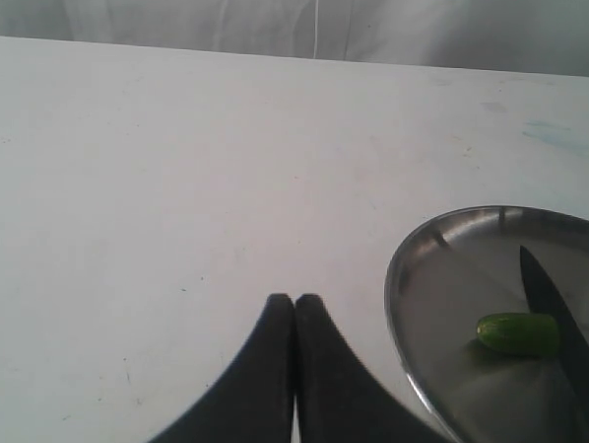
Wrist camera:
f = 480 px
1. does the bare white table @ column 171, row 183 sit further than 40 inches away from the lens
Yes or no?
no
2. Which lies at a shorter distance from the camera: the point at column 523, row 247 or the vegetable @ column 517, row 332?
It's the vegetable @ column 517, row 332.
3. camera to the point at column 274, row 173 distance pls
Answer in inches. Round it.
It's roughly 18 inches from the lens.
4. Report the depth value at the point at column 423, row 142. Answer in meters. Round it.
The camera is 0.54 meters from the point at column 423, row 142.
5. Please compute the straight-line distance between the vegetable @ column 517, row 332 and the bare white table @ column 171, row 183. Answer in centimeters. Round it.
It comes to 29 centimeters.
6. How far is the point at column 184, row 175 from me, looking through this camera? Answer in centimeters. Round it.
The depth is 44 centimeters.
